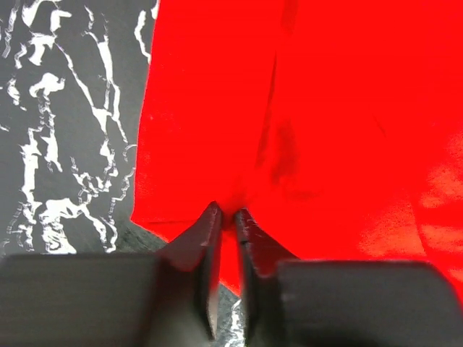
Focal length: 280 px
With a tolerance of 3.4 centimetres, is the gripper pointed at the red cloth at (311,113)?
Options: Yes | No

No

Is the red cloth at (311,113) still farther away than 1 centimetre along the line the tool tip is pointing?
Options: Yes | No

Yes

